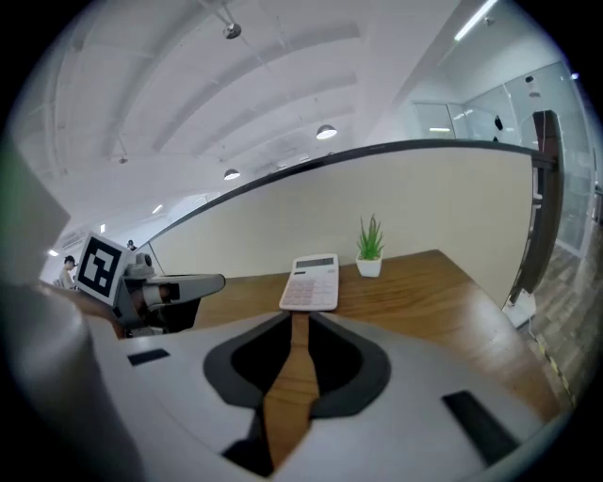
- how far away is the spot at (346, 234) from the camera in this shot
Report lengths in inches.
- It's 13.4 in away.
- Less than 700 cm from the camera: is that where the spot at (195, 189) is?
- yes
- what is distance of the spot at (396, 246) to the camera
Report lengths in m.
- I'd say 0.320 m.
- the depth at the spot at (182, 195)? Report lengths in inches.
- I'd say 164.4 in.
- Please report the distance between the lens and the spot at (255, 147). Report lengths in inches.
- Close to 160.4 in.
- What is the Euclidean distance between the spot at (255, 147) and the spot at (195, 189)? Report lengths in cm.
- That's roughly 270.0 cm.
